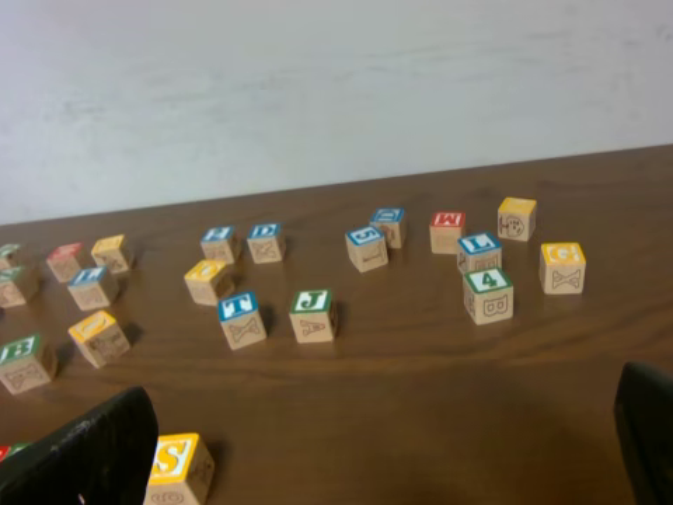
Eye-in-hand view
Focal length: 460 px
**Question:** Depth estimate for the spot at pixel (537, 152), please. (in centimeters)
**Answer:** roughly 57.9 cm

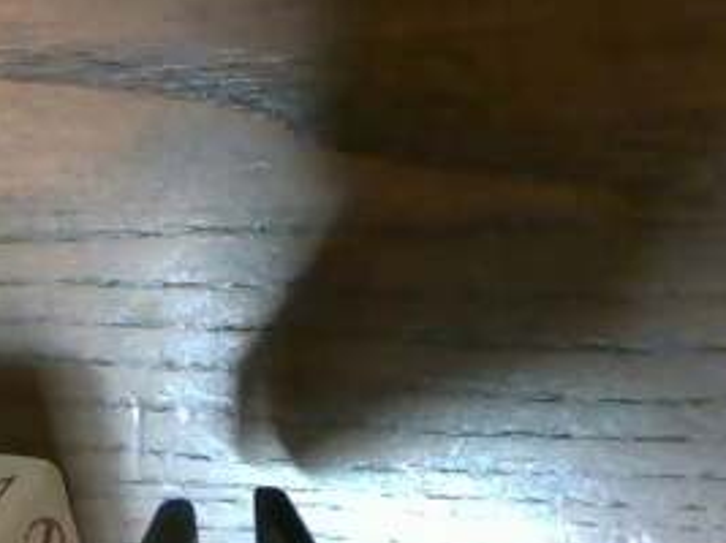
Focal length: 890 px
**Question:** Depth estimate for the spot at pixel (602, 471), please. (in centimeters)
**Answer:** roughly 10.0 cm

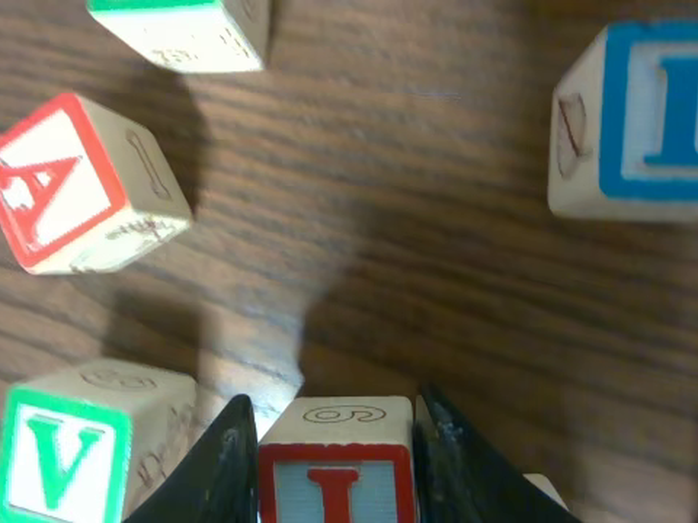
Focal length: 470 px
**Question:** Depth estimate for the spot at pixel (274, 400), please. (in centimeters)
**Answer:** roughly 12.0 cm

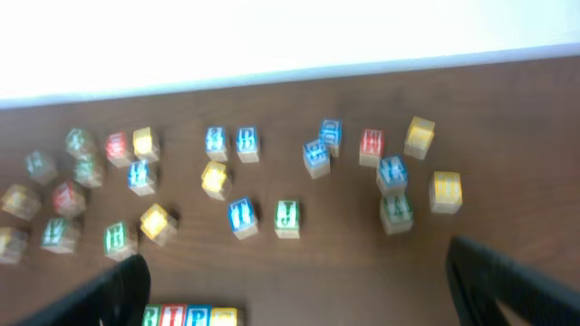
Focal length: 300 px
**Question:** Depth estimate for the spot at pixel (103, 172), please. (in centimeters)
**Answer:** roughly 49.9 cm

